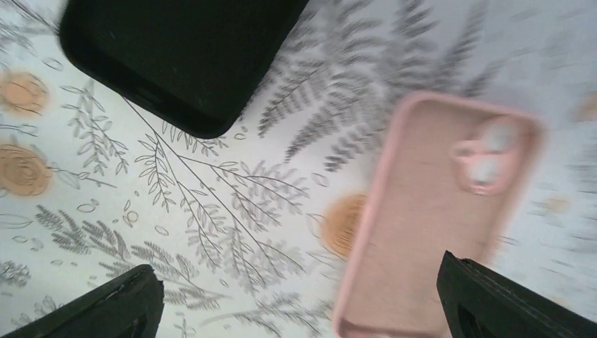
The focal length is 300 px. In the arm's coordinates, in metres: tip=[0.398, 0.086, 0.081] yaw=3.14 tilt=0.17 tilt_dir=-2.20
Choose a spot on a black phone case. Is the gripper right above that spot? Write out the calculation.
Black phone case: pixel (100, 66)
Spot straight below the gripper: (294, 197)
Error right in the picture ≈ -0.084 m
Error up in the picture ≈ 0.067 m
Picture right, in the arm's axes = (cos(yaw), sin(yaw)) = (cos(3.14), sin(3.14)) = (-1.000, 0.002)
Picture up, in the arm's axes = (-sin(yaw), cos(yaw)) = (-0.002, -1.000)
Move = error right × picture right + error up × picture up = -0.084 × (-1.000, 0.002) + 0.067 × (-0.002, -1.000) = (0.084, -0.067) m
New position = tip + move = (0.398, 0.086) + (0.084, -0.067) = (0.482, 0.019) m
Length of the move = √(0.084² + (-0.067)²) = 0.107 m
Lined up (within 0.02 m)? 0.107 ≥ 0.02, so no
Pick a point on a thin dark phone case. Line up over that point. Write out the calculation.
Thin dark phone case: pixel (181, 53)
Spot straight below the gripper: (294, 197)
Error right in the picture ≈ -0.047 m
Error up in the picture ≈ 0.072 m
Picture right, in the arm's axes = (cos(yaw), sin(yaw)) = (cos(3.14), sin(3.14)) = (-1.000, 0.002)
Picture up, in the arm's axes = (-sin(yaw), cos(yaw)) = (-0.002, -1.000)
Move = error right × picture right + error up × picture up = -0.047 × (-1.000, 0.002) + 0.072 × (-0.002, -1.000) = (0.047, -0.072) m
New position = tip + move = (0.398, 0.086) + (0.047, -0.072) = (0.445, 0.014) m
Length of the move = √(0.047² + (-0.072)²) = 0.086 m
Already lined up (within 0.02 m)? 0.086 ≥ 0.02, so no
